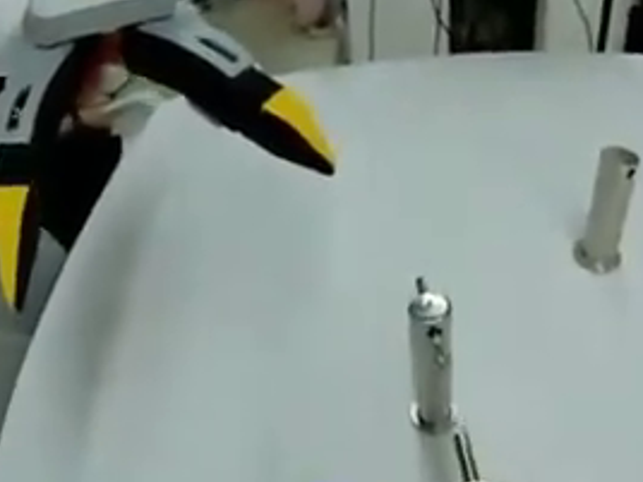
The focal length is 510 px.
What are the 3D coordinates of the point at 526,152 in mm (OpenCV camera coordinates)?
(146, -67, 345)

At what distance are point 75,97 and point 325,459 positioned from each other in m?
0.206

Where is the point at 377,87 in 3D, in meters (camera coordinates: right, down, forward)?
(0.050, -0.149, 0.479)

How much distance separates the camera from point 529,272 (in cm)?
24.7

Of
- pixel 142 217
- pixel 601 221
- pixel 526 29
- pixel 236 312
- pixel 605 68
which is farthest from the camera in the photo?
pixel 526 29

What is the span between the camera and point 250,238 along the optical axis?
30.9 cm

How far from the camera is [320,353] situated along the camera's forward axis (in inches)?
9.01

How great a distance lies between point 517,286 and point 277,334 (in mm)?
121

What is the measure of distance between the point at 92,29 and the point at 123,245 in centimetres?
15.5

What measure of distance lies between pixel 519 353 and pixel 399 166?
0.584 feet

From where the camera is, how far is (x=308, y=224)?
1.019 feet

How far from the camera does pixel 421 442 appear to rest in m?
0.183

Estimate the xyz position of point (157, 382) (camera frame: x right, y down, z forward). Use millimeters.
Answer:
(-82, 65, 232)

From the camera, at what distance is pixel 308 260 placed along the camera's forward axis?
0.283m

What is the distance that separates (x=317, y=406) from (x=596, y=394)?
118 mm

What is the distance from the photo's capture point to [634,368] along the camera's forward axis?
0.612 feet

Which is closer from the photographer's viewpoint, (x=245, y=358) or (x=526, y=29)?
(x=245, y=358)

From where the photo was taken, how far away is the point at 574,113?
1.275 feet

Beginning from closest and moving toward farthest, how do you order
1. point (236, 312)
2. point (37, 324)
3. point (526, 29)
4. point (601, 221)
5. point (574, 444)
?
1. point (574, 444)
2. point (601, 221)
3. point (236, 312)
4. point (37, 324)
5. point (526, 29)

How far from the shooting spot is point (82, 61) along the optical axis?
0.735 ft

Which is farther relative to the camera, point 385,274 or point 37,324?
point 37,324

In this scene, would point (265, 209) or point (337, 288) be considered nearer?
point (337, 288)

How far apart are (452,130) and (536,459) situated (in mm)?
278
